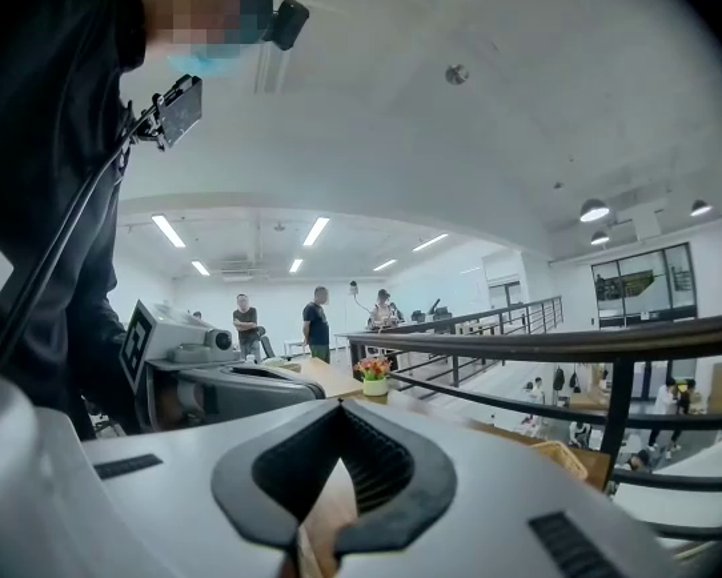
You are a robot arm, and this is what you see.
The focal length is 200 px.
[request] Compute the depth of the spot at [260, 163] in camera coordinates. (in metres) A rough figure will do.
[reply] about 1.4m
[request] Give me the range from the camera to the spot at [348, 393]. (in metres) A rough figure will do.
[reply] about 1.0m
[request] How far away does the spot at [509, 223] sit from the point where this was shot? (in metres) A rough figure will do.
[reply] about 3.3m
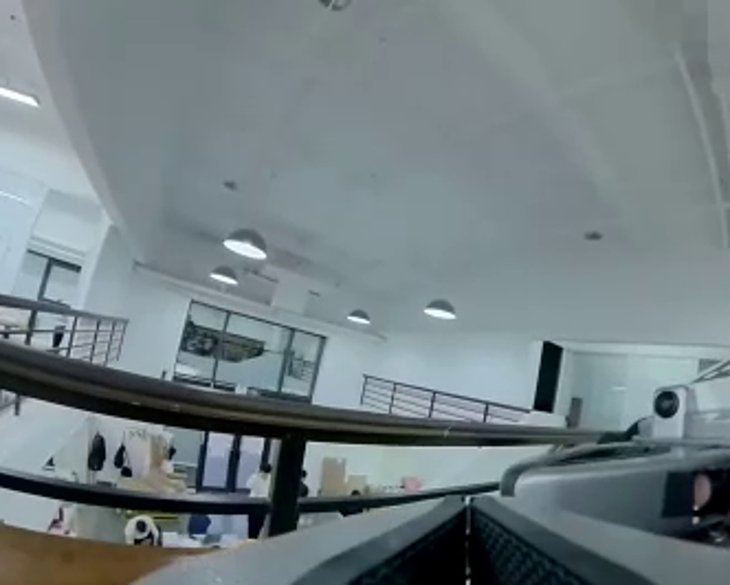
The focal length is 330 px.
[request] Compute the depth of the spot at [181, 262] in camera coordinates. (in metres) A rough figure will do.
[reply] about 8.1m
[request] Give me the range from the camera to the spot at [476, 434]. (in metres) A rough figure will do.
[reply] about 1.0m
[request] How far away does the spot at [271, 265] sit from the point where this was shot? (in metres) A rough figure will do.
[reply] about 7.1m
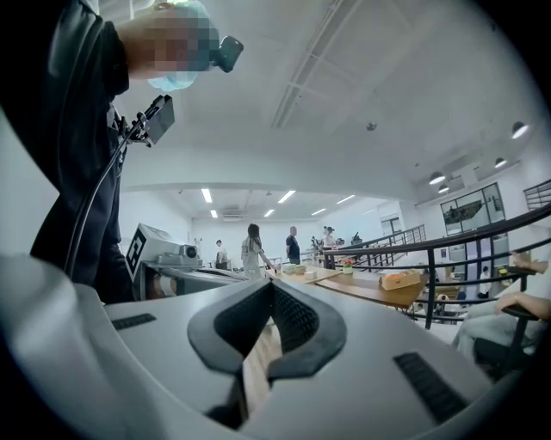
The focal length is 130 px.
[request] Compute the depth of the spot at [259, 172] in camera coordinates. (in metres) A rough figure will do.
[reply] about 2.0m
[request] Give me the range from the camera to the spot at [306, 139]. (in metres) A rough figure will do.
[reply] about 2.5m
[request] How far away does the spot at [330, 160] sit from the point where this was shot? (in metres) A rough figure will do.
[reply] about 2.6m
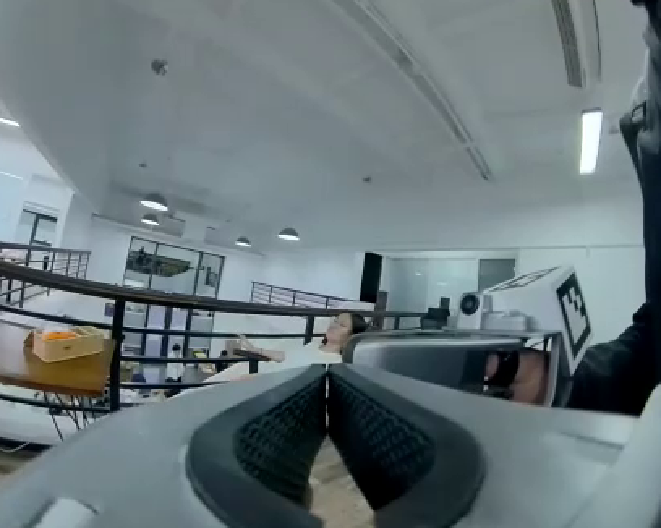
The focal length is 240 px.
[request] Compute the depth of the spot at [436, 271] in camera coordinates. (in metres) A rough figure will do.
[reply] about 6.2m
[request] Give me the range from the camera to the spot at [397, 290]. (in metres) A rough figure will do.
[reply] about 6.7m
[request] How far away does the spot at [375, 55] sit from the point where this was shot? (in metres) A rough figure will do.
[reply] about 2.1m
